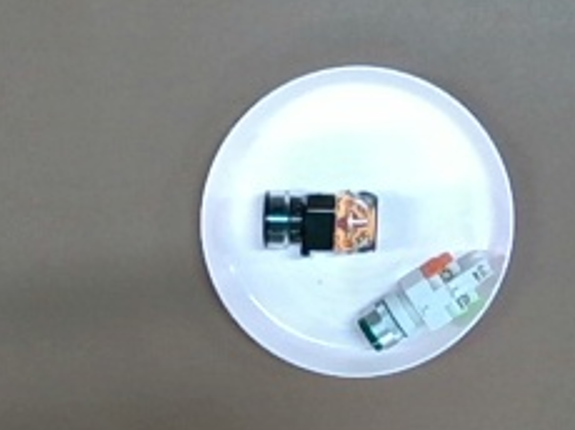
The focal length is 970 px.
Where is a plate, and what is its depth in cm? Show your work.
Position in the image: (373, 128)
Edges: (201, 221), (513, 221)
Size in pixels = 513 − 201 = 312 px
Real size ≈ 18.6 cm
Distance = focal length × real size / size in pixels = 970 × 18.6 / 312 = 57.8 cm
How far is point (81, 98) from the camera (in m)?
0.586
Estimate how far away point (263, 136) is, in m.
0.579
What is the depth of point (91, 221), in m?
0.598
